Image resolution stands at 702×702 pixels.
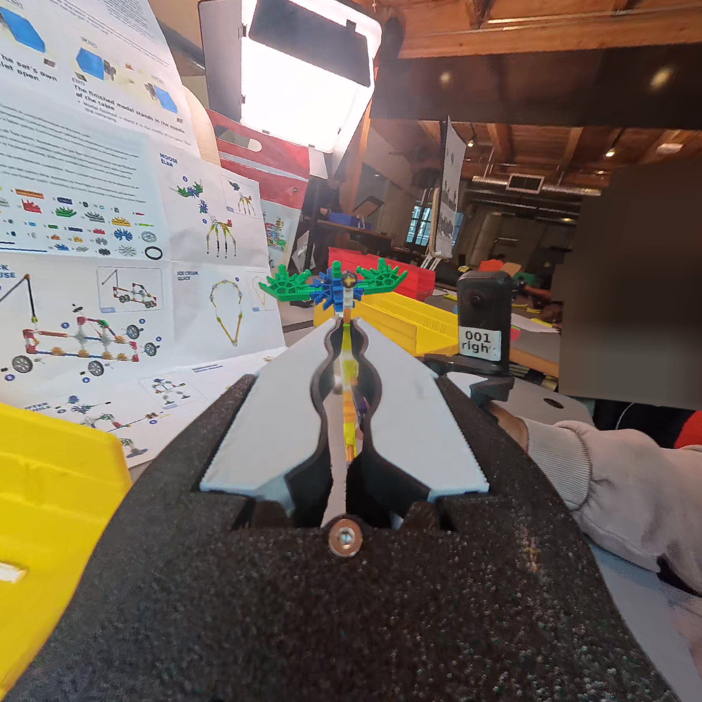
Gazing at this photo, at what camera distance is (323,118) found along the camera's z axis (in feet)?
1.97

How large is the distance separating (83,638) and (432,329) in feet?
2.30

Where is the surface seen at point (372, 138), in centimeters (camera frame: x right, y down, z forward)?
(33.7, -340.7, 472.8)

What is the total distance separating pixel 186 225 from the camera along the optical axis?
38.8 cm

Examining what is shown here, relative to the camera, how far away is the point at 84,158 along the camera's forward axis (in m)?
0.30

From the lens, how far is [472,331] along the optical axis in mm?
279

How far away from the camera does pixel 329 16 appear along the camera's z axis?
42.6cm

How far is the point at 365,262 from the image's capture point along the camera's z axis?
2.703ft

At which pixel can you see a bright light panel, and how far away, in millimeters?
[304,83], 524 millimeters

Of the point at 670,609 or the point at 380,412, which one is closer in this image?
the point at 380,412

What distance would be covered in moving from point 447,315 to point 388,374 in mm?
618

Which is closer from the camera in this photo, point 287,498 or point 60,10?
point 287,498

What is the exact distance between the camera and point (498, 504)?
0.201ft

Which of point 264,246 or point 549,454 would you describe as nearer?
point 549,454

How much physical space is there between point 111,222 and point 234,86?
0.39m

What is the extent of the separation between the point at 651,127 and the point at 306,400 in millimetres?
4744

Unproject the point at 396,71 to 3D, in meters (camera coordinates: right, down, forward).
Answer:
(0.561, -3.467, 3.657)

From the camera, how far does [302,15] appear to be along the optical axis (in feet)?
1.35

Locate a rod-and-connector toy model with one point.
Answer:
[347,380]
